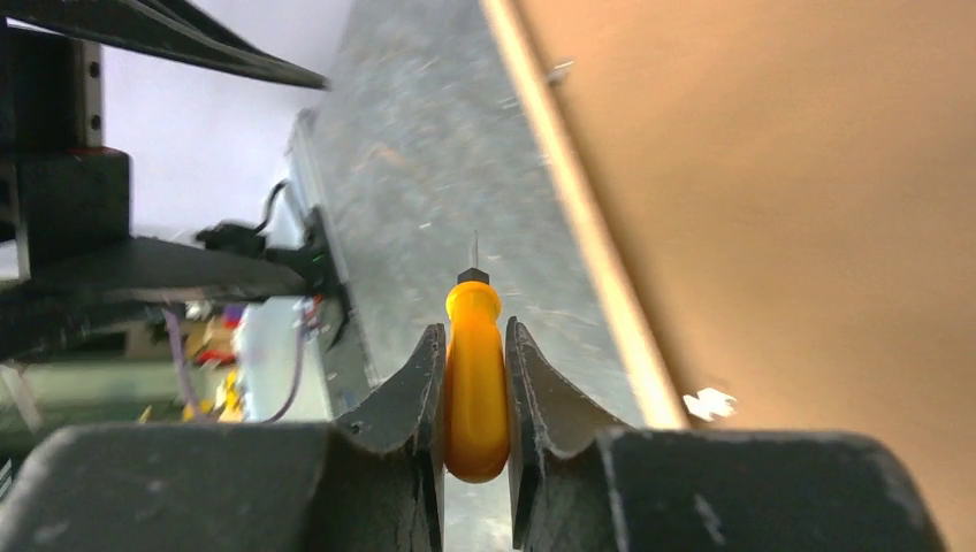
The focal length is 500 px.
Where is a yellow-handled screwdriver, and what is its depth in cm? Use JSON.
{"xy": [475, 451], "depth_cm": 10.3}
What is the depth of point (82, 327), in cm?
17.2
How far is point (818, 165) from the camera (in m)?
0.182
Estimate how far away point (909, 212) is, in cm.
15.9
